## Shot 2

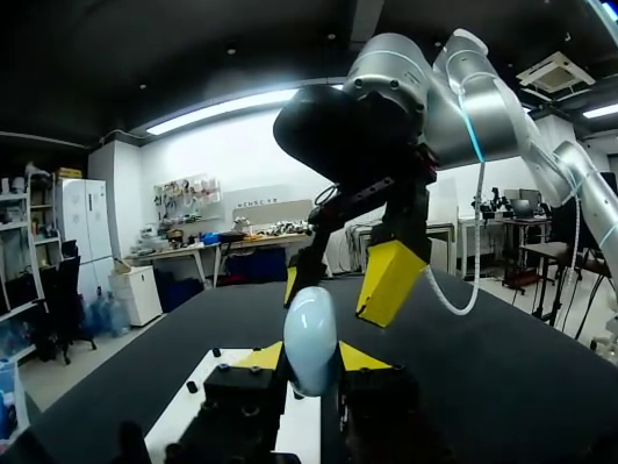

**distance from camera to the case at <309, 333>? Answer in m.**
Estimated at 0.11 m.

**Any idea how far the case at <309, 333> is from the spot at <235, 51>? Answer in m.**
About 3.46 m.

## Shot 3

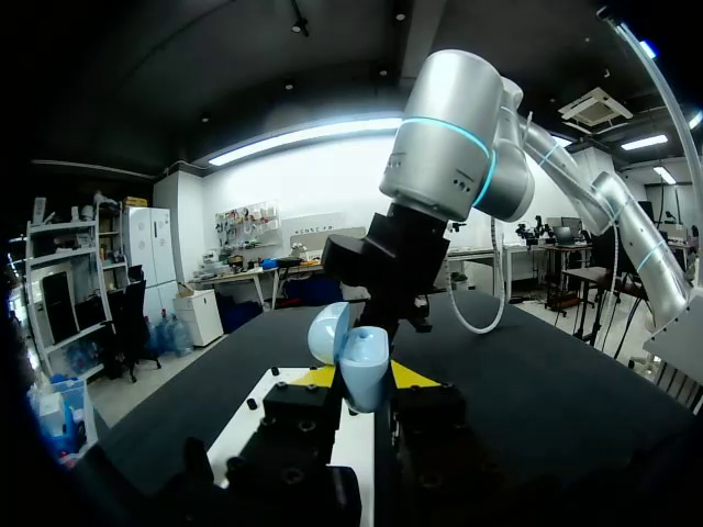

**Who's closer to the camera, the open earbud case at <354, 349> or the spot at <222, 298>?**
The open earbud case at <354, 349> sits closer.

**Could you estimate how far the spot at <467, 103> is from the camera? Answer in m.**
It's roughly 0.15 m from the lens.

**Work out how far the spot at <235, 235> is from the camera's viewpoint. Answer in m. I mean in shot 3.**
Around 3.09 m.

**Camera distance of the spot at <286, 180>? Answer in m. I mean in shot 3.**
Approximately 3.02 m.

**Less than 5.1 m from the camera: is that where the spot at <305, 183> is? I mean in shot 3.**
yes

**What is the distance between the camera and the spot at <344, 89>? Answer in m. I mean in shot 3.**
The depth is 2.35 m.

